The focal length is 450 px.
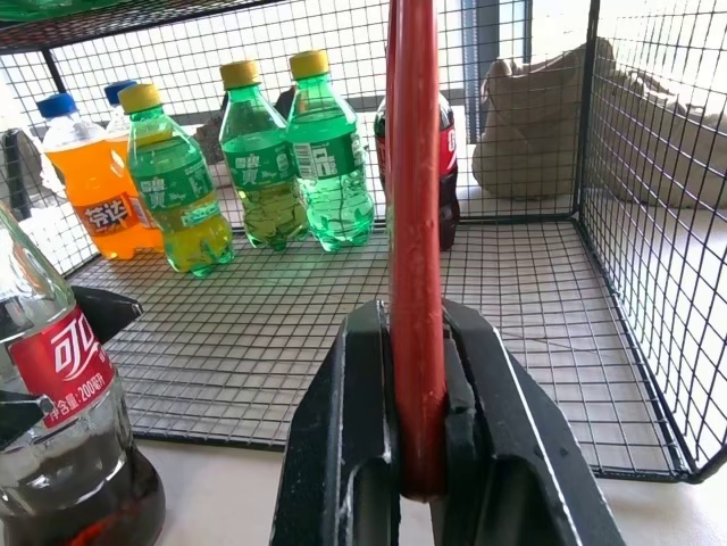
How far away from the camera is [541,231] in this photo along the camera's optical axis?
0.381 meters

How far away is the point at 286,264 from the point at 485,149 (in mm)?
214

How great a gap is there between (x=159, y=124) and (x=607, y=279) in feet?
1.163

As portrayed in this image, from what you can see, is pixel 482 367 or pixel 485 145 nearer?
pixel 482 367

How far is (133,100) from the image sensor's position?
0.339 meters

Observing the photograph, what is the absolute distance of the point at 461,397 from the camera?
0.208 ft

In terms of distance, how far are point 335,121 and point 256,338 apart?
6.86 inches

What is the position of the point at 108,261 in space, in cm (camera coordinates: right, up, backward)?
(-25.8, 1.1, -45.9)

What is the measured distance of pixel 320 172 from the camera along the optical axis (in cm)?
35.8

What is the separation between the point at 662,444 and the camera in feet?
0.643

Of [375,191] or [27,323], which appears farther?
[375,191]

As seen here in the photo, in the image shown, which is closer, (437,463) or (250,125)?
(437,463)

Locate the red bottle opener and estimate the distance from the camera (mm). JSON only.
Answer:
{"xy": [416, 228], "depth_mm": 60}

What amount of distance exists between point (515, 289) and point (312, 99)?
8.17 inches

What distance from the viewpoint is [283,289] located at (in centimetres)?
36.0

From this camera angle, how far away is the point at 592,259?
1.082ft

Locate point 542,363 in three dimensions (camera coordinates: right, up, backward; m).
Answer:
(0.103, -0.051, -0.249)

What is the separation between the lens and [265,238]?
0.406 m
